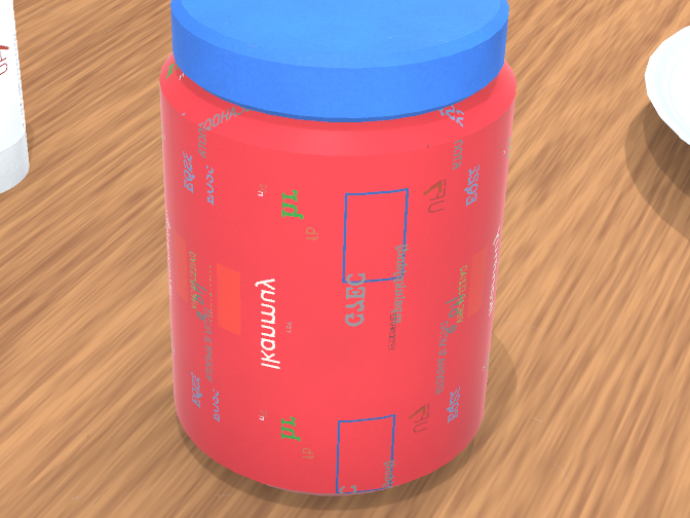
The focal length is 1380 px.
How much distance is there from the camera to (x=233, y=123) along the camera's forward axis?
0.290 m

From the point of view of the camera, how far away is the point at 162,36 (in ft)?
1.917

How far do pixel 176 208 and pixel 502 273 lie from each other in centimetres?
14.5

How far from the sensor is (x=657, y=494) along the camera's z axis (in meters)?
0.343

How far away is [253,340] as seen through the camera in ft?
1.026

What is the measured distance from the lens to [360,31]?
0.946 ft

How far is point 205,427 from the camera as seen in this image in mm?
337

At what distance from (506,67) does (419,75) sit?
0.144 feet

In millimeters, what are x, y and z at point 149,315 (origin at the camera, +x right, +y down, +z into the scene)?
(-57, 16, 404)

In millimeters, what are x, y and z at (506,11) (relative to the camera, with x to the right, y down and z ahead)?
(35, -54, 304)

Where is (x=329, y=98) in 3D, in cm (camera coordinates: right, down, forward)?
(-0.3, -3.3, 28.0)

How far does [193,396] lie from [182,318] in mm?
21

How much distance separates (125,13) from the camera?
0.605 meters

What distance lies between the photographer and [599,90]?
0.547 metres

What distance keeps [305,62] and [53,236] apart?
0.187m

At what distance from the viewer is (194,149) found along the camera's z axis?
0.979 ft

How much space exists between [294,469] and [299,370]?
0.095 ft
